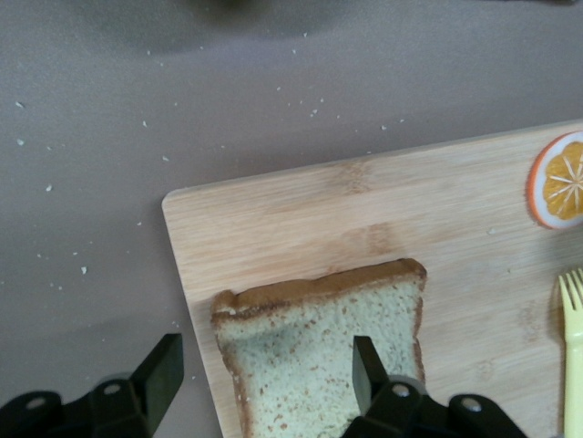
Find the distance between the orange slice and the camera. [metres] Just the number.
0.206
